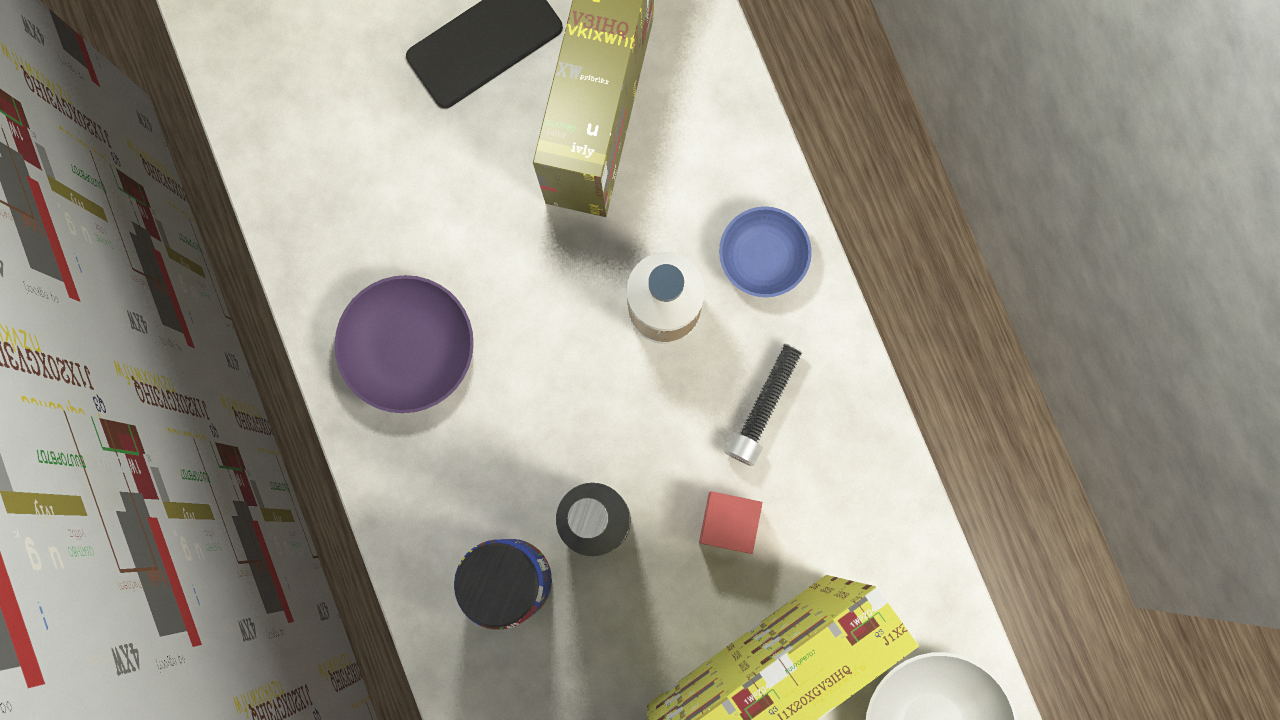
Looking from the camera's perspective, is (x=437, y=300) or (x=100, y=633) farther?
(x=437, y=300)

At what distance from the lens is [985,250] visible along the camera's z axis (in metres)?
2.00

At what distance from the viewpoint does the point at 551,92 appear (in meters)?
1.20

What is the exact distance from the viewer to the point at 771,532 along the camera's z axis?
130.2 centimetres

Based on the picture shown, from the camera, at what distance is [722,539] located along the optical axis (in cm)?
125.5

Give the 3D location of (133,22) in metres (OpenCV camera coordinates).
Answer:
(-0.734, -0.489, 2.067)

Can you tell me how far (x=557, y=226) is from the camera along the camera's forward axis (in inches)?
52.64

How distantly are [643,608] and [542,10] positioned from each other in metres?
0.57

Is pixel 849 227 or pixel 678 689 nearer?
pixel 678 689

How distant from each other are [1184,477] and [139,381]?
3.764 ft

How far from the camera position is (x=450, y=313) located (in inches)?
51.76

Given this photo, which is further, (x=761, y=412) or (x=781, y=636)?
(x=761, y=412)

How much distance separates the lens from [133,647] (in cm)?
119.7

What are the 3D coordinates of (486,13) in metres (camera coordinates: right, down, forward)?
(-0.146, -0.329, 1.354)

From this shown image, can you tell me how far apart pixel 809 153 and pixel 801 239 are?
0.75 metres

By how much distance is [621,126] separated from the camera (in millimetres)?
1275

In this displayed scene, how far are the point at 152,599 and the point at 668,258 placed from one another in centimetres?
55.7

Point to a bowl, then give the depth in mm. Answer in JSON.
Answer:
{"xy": [404, 344], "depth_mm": 1320}
